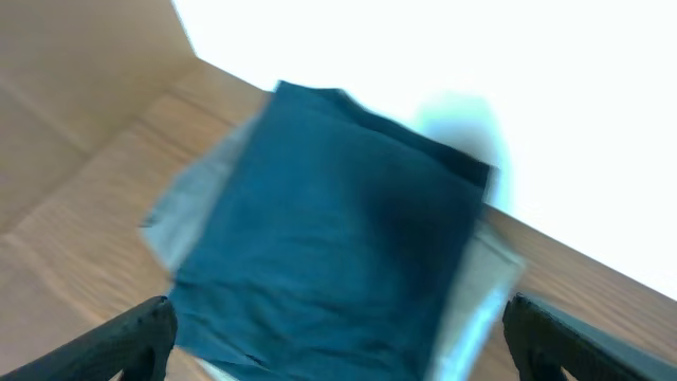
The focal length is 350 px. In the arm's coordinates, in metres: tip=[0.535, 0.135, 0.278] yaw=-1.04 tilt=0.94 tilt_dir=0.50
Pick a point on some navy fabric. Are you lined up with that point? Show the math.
Navy fabric: at (315, 273)
Going straight down, the gripper lands at: (328, 354)
Error right in the picture ≈ -0.014 m
Error up in the picture ≈ 0.072 m
Picture right, in the arm's axes = (cos(yaw), sin(yaw)) = (cos(-1.04), sin(-1.04)) = (0.506, -0.862)
Picture up, in the arm's axes = (-sin(yaw), cos(yaw)) = (0.862, 0.506)
Move = error right · picture right + error up · picture up = -0.014 · (0.506, -0.862) + 0.072 · (0.862, 0.506) = (0.055, 0.049) m
Goal = tip + move = (0.535, 0.135) + (0.055, 0.049) = (0.590, 0.184) m
Distance to move = √(0.055² + 0.049²) = 0.074 m
Lined up (within 0.02 m)? 0.074 ≥ 0.02, so no
